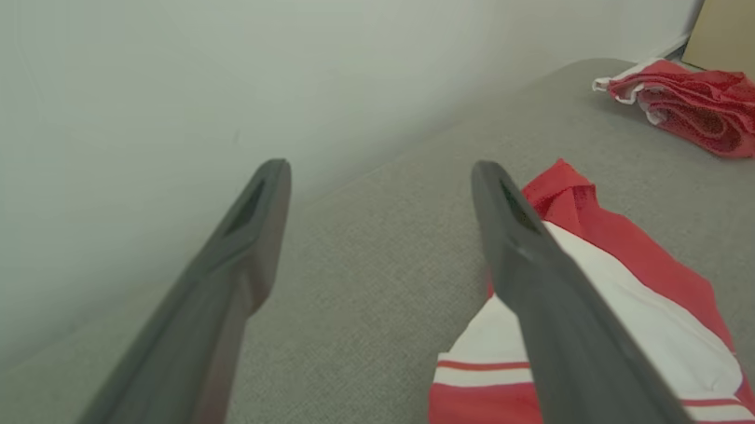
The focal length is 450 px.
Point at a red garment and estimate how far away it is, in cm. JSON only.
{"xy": [709, 106], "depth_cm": 40.7}
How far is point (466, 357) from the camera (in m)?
0.22
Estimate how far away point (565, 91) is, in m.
0.53
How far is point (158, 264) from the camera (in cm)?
49.4
